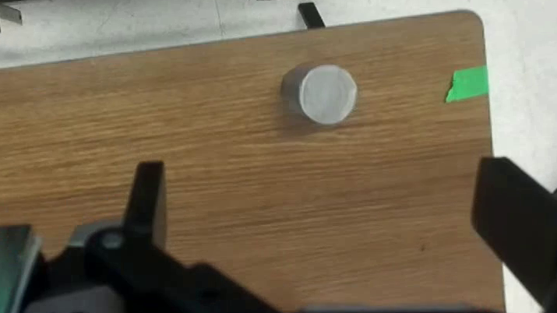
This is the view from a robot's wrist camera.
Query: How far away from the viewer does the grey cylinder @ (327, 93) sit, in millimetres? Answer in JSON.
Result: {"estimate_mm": 421}
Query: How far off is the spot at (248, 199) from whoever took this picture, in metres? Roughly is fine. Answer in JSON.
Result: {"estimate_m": 0.49}
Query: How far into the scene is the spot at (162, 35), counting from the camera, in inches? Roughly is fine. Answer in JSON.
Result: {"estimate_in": 44}
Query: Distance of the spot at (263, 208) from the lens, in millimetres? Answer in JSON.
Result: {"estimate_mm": 492}
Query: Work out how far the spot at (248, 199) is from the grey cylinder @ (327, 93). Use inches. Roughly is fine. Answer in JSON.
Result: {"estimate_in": 5}
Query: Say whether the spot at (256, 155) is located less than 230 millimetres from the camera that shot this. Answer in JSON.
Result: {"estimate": false}
